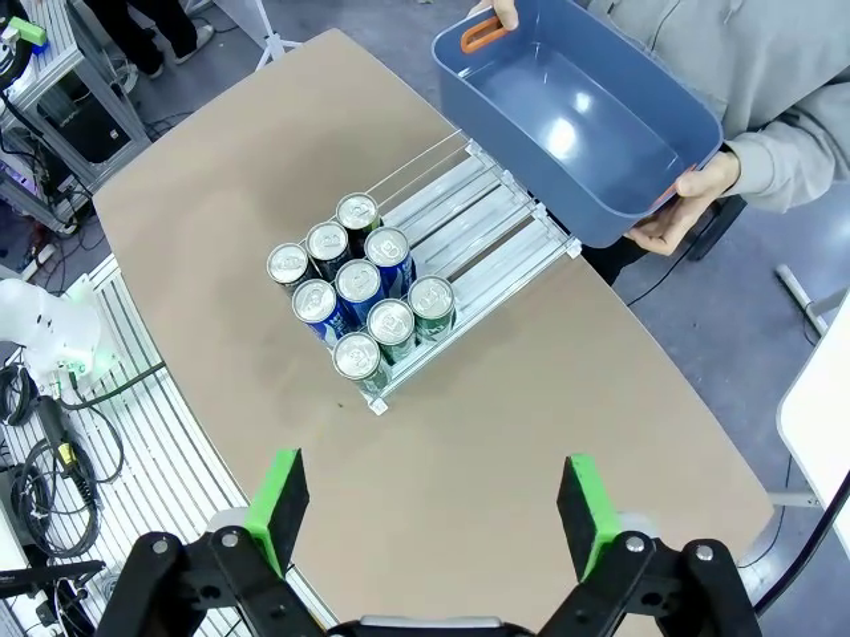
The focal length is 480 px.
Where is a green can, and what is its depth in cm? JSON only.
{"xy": [432, 295], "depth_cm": 52.8}
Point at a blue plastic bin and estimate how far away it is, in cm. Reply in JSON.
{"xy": [567, 105], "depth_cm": 49.6}
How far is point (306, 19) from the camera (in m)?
1.94
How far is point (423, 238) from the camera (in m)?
0.69
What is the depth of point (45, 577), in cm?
52.7
